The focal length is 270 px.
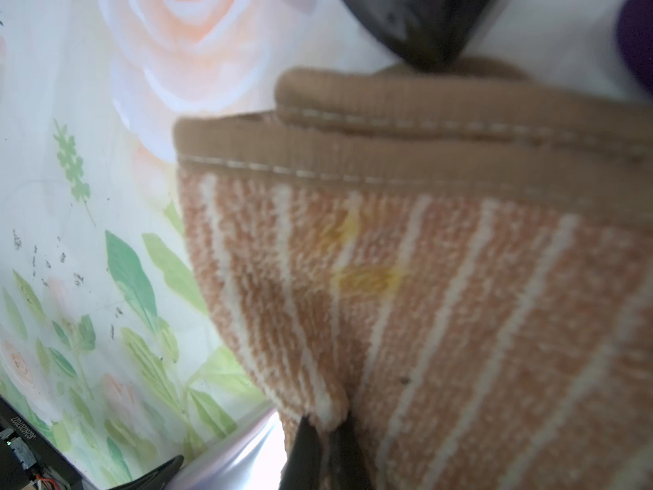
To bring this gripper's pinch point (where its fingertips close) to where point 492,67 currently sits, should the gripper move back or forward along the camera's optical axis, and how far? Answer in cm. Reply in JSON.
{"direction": "back", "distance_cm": 3.2}

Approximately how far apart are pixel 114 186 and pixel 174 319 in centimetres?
6.5

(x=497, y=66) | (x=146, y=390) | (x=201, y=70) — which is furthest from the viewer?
(x=146, y=390)

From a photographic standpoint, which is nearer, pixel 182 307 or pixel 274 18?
pixel 274 18

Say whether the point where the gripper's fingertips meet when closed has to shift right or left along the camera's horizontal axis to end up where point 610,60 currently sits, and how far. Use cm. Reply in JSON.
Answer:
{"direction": "right", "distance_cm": 5.5}

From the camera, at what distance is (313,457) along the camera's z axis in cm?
6.8

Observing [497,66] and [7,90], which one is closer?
[497,66]

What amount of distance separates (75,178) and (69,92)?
38 millimetres

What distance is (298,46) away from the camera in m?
0.08

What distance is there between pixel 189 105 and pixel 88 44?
2.19 inches

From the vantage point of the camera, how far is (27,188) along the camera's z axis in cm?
16.3

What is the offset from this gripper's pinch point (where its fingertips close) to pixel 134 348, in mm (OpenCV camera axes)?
(-115, 5, 69)

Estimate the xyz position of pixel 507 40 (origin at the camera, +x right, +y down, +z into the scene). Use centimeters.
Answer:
(3.9, -4.1, 5.9)

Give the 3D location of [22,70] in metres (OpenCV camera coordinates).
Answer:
(-0.147, -0.079, 0.134)

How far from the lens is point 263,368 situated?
0.273 ft

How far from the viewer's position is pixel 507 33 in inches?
2.32

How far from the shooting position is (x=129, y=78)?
4.22 inches

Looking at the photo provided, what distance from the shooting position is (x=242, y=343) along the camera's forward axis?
0.09 m

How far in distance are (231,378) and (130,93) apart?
4.84 inches

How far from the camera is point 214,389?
141 mm

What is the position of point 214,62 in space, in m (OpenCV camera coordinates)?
(-0.037, -0.055, 0.091)

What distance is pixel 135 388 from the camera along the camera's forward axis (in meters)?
0.18

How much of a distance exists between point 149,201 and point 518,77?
13.6cm

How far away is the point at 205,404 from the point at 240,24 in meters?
0.16

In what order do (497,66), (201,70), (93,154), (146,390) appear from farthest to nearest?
(146,390), (93,154), (201,70), (497,66)

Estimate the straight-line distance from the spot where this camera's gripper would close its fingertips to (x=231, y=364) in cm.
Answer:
5.8

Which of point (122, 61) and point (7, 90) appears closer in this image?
point (122, 61)
